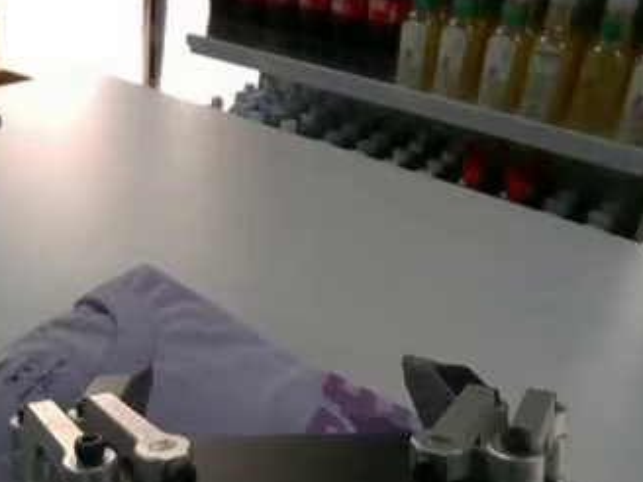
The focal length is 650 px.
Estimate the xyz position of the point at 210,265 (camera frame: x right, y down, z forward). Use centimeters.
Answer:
(-7.3, 1.6, 42.2)

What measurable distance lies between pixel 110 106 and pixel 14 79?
2229 mm

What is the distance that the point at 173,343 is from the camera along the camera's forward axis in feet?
0.993

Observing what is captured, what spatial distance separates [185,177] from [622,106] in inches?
28.90

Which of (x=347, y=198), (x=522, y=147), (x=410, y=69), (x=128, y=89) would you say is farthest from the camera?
(x=522, y=147)

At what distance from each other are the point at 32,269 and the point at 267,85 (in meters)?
1.215

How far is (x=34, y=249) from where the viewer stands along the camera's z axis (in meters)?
0.412

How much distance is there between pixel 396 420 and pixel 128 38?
2272 mm

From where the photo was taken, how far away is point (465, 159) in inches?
46.63

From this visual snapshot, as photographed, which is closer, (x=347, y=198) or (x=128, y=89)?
(x=347, y=198)

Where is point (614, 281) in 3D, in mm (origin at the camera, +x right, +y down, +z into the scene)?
(201, 28, 466)

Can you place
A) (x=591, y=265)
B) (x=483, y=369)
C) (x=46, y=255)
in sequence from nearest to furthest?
1. (x=483, y=369)
2. (x=46, y=255)
3. (x=591, y=265)

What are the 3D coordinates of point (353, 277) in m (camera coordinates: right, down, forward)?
(0.020, 0.024, 0.431)

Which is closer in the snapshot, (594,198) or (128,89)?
(128,89)

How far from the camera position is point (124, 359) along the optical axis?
0.281 meters

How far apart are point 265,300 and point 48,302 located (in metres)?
0.128

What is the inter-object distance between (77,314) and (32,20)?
102.07 inches

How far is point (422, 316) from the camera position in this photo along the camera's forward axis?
40.2 centimetres

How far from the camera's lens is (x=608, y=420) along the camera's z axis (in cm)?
34.1

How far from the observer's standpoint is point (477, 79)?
1.095 metres

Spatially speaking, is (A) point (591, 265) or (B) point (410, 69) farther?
(B) point (410, 69)

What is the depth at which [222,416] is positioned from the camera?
0.271 m

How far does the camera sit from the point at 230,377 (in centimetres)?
29.2
